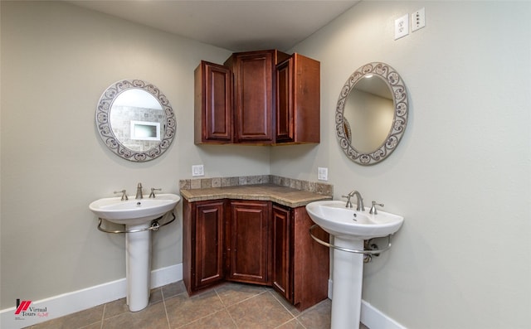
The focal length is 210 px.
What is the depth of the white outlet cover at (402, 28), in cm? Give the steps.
Edges: (407, 13), (395, 39)
Physical span: about 19.2 cm
Apparent span = sqrt((407 - 395)^2 + (39 - 13)^2) = 29 px
Depth = focal length * physical span / apparent span = 210 * 19.2 / 29 = 139.0 cm
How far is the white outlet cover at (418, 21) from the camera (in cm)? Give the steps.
Edges: (424, 8), (412, 31)
Physical span: about 16.4 cm
Apparent span = sqrt((424 - 412)^2 + (31 - 8)^2) = 26 px
Depth = focal length * physical span / apparent span = 210 * 16.4 / 26 = 132.5 cm
